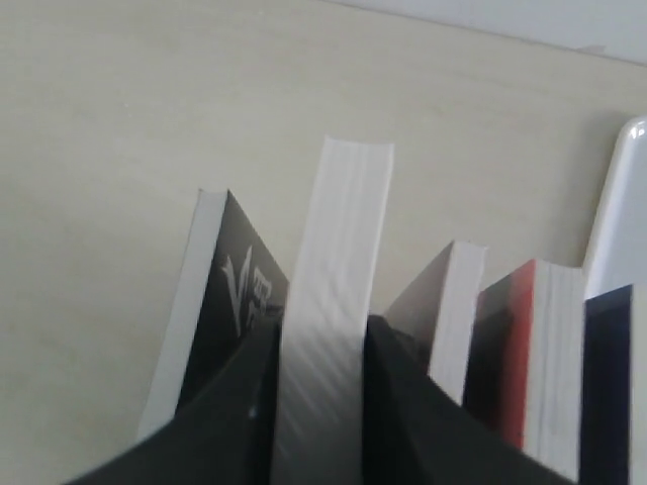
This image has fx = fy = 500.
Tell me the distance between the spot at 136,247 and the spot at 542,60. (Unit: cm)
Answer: I'd say 39.9 cm.
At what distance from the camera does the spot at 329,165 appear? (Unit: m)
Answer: Looks like 0.112 m.
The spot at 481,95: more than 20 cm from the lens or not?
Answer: yes
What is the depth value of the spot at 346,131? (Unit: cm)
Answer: Roughly 44.4 cm.
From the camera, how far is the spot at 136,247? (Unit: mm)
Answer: 407 mm, roughly.
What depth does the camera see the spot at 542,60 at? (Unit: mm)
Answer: 468 mm or so.
